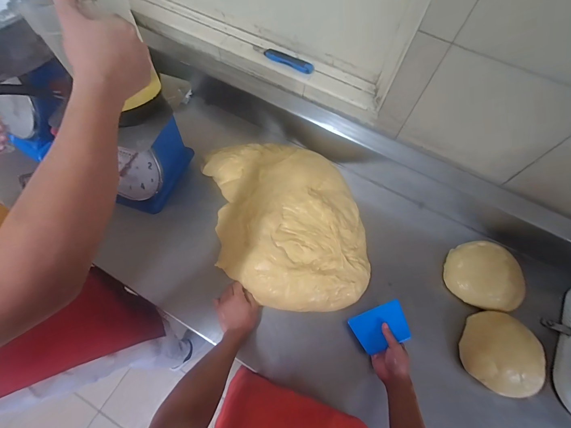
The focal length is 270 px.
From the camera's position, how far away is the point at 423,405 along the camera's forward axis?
2.078 feet

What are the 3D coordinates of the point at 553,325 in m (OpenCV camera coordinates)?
(0.671, 0.279, 0.688)

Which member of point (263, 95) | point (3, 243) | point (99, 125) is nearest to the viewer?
point (3, 243)

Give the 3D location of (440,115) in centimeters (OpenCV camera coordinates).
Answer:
(37.8, -24.1, 67.1)

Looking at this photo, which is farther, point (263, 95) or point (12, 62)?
point (263, 95)

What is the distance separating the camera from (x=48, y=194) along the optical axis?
283 mm

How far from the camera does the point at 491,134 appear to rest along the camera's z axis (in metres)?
0.67

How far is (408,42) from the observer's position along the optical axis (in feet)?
1.89

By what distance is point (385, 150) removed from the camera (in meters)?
0.79

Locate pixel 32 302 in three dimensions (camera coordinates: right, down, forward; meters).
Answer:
(-0.250, 0.087, 0.271)

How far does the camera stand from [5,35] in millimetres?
540

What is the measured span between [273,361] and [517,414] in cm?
57.2

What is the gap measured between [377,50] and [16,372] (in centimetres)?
96.7

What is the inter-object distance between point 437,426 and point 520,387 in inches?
7.78

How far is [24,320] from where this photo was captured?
0.27m

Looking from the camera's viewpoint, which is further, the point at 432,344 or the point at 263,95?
the point at 263,95

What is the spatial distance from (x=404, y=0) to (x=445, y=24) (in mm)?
122

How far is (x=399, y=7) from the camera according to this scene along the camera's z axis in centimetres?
59.5

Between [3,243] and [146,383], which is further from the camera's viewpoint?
[146,383]

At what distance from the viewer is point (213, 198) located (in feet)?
3.23

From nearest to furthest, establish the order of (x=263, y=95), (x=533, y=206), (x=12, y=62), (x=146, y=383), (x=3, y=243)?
(x=3, y=243) → (x=12, y=62) → (x=533, y=206) → (x=263, y=95) → (x=146, y=383)

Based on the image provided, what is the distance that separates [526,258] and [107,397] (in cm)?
170.9

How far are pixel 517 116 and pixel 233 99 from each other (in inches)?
30.85
